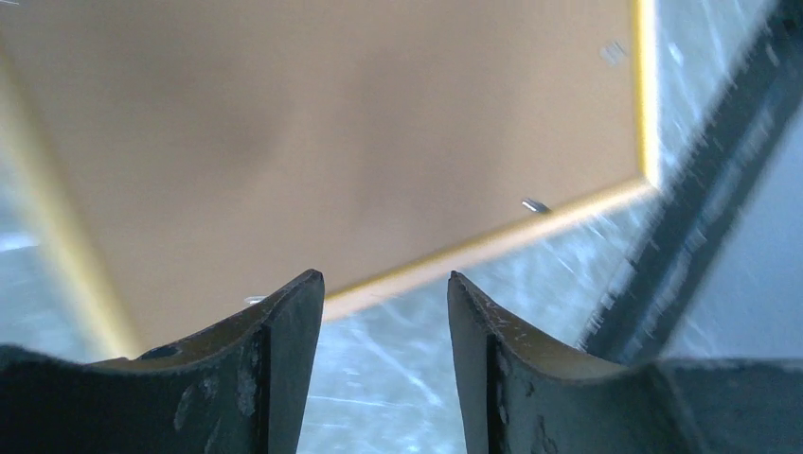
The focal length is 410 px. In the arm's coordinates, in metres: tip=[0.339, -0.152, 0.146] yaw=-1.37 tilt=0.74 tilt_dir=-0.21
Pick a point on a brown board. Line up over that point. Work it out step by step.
Brown board: at (288, 137)
Going straight down, the gripper lands at: (319, 211)
Gap right in the picture: about -0.019 m
Gap up in the picture: about 0.050 m
Picture right, in the arm's axes = (cos(yaw), sin(yaw)) = (cos(-1.37), sin(-1.37)) = (0.199, -0.980)
Picture up, in the arm's axes = (-sin(yaw), cos(yaw)) = (0.980, 0.199)
Move = gap right * picture right + gap up * picture up = -0.019 * (0.199, -0.980) + 0.050 * (0.980, 0.199) = (0.045, 0.029) m
New position = tip + move = (0.339, -0.152) + (0.045, 0.029) = (0.384, -0.123) m
Distance to move = sqrt(0.045^2 + 0.029^2) = 0.054 m
Lined up already (within 0.02 m)? 0.054 >= 0.02, so no
